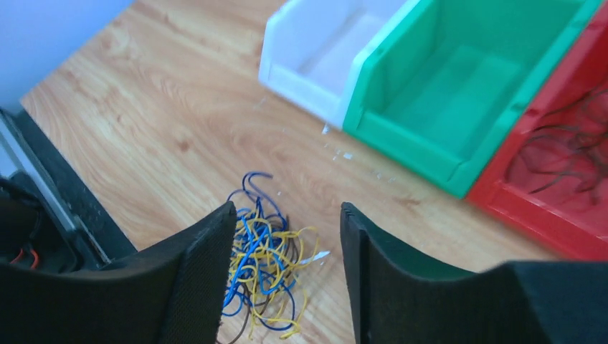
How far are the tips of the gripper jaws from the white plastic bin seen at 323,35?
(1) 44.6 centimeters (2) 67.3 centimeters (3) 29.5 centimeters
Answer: (3)
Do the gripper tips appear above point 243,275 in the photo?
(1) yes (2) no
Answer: (1)
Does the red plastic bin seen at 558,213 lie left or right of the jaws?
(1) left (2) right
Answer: (2)
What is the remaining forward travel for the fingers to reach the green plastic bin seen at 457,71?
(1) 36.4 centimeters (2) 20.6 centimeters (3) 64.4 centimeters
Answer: (2)
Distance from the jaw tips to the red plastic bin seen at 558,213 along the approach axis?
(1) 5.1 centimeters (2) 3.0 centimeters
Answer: (2)
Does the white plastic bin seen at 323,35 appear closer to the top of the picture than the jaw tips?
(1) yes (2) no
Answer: (1)
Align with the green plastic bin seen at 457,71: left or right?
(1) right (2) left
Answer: (1)
